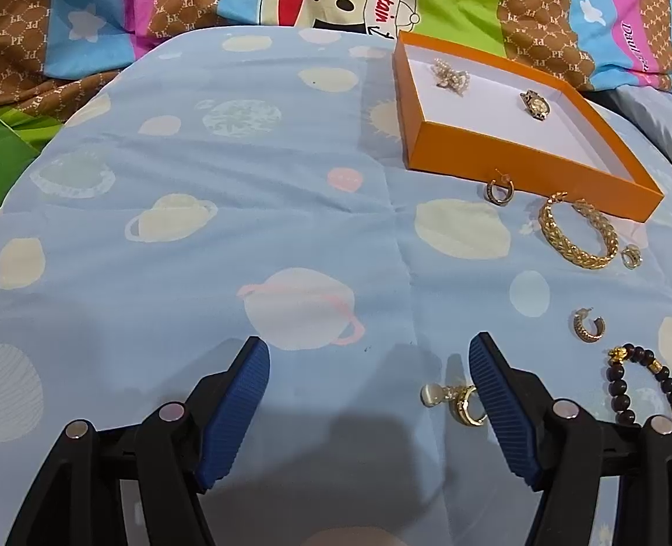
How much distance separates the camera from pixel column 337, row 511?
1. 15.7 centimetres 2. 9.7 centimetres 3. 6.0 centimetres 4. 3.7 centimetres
2
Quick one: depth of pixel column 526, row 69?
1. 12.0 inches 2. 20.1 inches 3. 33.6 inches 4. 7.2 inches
1
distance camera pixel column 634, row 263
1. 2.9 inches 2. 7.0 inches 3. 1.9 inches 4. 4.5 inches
2
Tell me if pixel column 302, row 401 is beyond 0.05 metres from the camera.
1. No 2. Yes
2
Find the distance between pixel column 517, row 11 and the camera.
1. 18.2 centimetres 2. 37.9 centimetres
2
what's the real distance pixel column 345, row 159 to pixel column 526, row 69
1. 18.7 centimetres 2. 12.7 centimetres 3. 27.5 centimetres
3
